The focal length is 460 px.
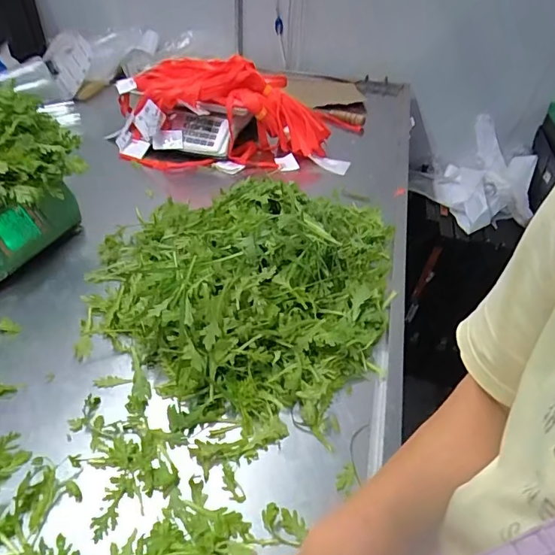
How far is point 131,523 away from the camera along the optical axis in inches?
16.18

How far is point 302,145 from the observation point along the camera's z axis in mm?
968

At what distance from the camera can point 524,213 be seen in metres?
1.27

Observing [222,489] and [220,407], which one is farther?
[220,407]

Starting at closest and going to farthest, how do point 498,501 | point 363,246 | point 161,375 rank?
point 498,501
point 161,375
point 363,246

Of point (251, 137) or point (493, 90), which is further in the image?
point (493, 90)

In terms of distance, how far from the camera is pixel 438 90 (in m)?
1.42

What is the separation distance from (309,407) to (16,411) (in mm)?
312

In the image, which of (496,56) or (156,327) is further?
(496,56)

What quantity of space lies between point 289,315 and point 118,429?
22.4 cm

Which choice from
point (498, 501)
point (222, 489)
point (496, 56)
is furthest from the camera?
point (496, 56)

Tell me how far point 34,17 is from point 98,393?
122.3cm

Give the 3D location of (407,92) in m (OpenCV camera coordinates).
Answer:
(0.387, -0.550, 1.371)

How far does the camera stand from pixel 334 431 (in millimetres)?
490

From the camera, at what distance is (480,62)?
56.40 inches

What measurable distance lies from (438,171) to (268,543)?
4.152 feet

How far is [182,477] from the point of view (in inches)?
17.77

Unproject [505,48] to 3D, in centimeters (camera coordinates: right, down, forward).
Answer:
(70.8, -71.1, 143.4)

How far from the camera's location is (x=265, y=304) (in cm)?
54.3

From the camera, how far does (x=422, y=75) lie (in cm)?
139.5

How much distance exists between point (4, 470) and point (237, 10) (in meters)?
1.83

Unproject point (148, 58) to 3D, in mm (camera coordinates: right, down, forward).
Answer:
(-352, -598, 1260)

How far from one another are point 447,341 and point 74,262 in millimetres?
1072
